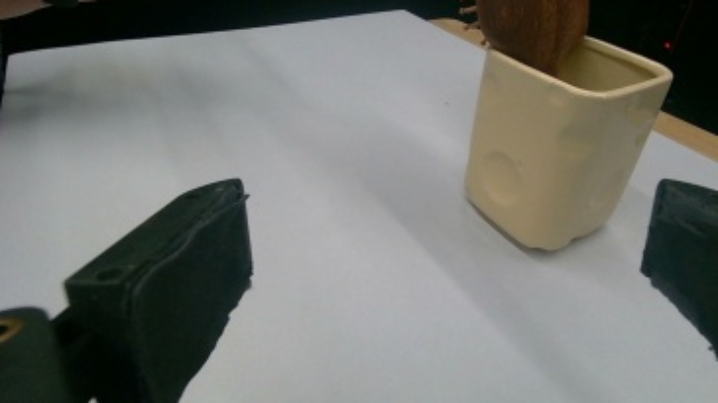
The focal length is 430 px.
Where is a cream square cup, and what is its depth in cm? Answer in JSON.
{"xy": [563, 126], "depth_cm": 21.0}
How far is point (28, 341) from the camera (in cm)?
5.1
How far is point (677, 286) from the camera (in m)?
0.076
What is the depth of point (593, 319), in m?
0.226
